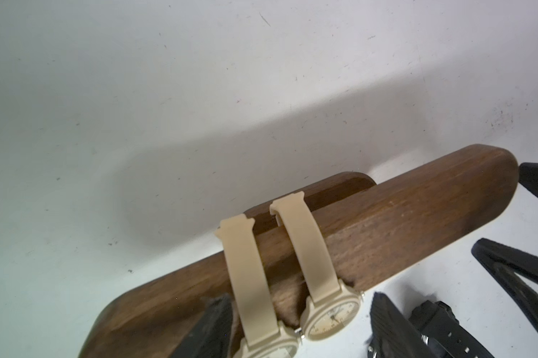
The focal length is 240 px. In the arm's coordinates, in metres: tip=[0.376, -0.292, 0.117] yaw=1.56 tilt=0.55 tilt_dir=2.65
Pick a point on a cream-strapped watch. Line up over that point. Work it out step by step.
Cream-strapped watch: at (333, 302)
Where the gripper would land: (294, 287)
Offset right in the picture: about 0.017 m
Offset up in the picture: about -0.007 m
Picture right, in the arm's axes = (cos(yaw), sin(yaw)) = (cos(1.56), sin(1.56)) = (0.011, 1.000)
Picture up, in the arm's axes = (-sin(yaw), cos(yaw)) = (-1.000, 0.011)
Move = offset right * picture right + offset up * picture up = 0.017 * (0.011, 1.000) + (-0.007) * (-1.000, 0.011) = (0.007, 0.017) m
Target = tip + move = (0.376, -0.292) + (0.007, 0.017) = (0.383, -0.275) m
Distance to move = sqrt(0.007^2 + 0.017^2) = 0.018 m
Already lined up (within 0.02 m)? 0.018 < 0.02, so yes
